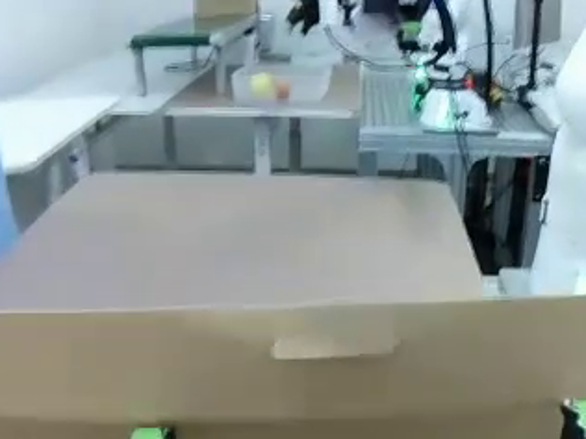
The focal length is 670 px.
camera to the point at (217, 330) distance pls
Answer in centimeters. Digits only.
12.4
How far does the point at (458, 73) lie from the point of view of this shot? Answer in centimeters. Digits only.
188.5
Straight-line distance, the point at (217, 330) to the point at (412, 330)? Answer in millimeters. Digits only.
37
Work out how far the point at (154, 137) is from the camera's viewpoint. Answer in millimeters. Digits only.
2878
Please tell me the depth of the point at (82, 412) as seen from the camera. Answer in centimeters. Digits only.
13.0
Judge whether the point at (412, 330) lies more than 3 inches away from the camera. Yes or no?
Yes.
